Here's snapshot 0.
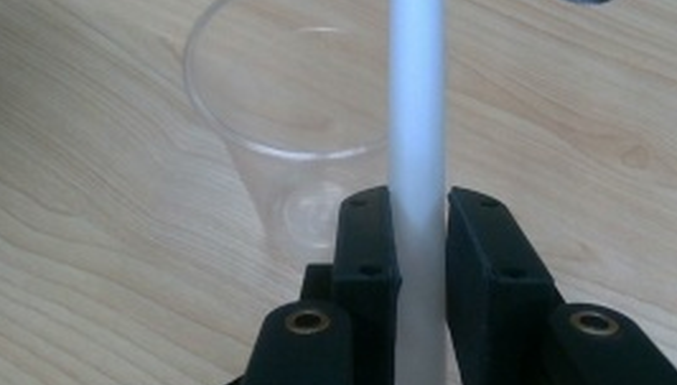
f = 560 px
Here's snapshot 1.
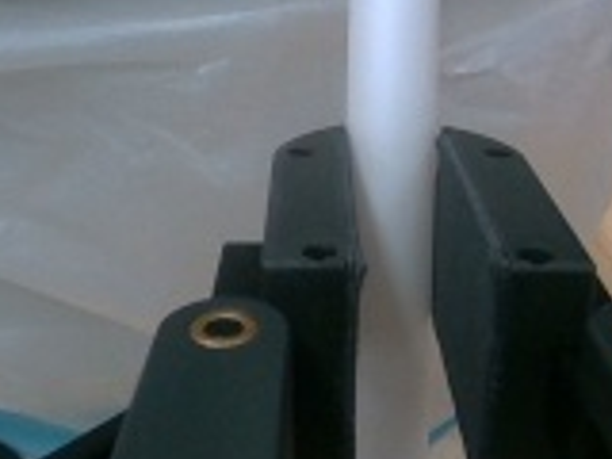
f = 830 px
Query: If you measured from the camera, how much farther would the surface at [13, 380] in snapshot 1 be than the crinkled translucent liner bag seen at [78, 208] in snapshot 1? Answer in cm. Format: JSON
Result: {"answer_cm": 2.3}
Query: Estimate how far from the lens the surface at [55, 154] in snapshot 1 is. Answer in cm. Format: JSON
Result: {"answer_cm": 11.2}
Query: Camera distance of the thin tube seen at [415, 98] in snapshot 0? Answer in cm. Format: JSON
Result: {"answer_cm": 9.9}
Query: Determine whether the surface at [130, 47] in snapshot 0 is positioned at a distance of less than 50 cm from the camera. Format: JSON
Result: {"answer": true}
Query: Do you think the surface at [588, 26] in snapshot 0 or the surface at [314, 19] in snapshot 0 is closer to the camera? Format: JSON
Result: {"answer": "surface at [314, 19] in snapshot 0"}
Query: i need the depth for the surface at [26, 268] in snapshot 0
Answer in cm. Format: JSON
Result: {"answer_cm": 22.0}
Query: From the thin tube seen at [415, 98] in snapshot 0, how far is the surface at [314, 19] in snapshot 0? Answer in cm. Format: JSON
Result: {"answer_cm": 9.8}
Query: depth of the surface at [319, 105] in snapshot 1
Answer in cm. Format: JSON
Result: {"answer_cm": 10.0}
